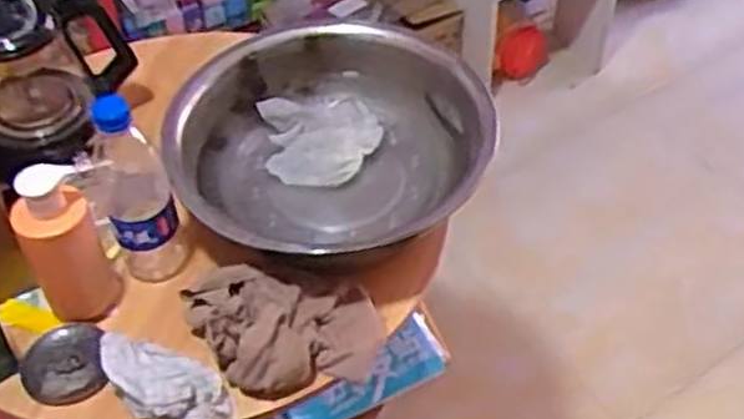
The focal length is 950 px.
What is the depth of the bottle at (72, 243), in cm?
88.3
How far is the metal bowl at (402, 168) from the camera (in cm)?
101.3
